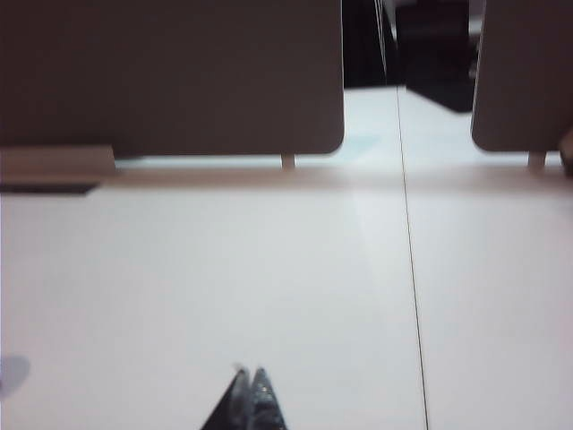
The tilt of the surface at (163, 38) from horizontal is 88 deg.
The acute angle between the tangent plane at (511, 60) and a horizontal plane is 87 deg.
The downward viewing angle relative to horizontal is 26 deg.
